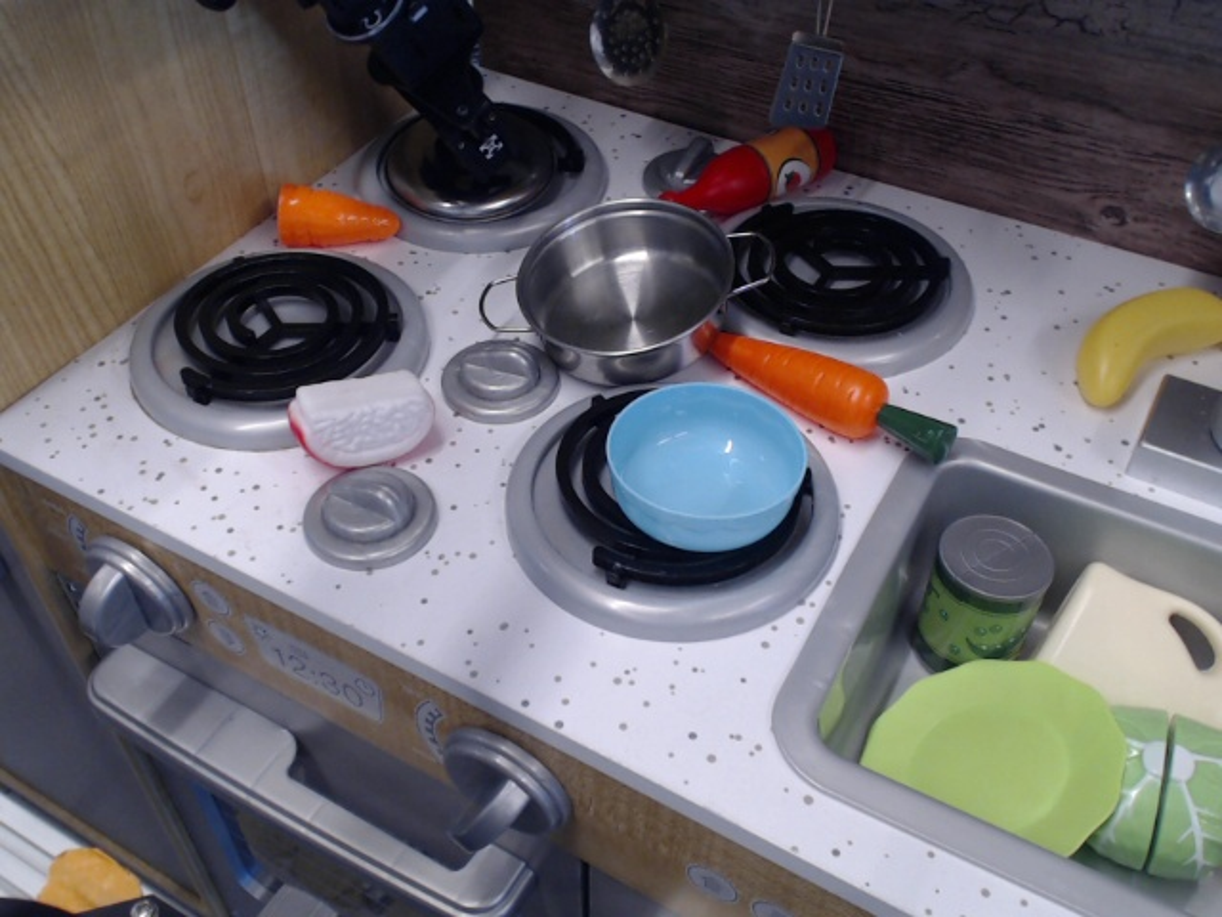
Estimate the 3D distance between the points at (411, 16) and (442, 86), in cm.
3.3
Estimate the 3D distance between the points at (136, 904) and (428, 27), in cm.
39.5
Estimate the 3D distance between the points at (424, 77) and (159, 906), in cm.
38.9
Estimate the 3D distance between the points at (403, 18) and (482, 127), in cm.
5.8
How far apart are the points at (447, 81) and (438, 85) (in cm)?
0.5
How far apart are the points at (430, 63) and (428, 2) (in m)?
0.03
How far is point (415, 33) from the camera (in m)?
0.52
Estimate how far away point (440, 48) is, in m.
0.54
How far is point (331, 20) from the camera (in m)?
0.51
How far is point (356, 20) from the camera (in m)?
0.50
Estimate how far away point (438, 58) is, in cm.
53.9
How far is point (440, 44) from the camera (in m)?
0.54
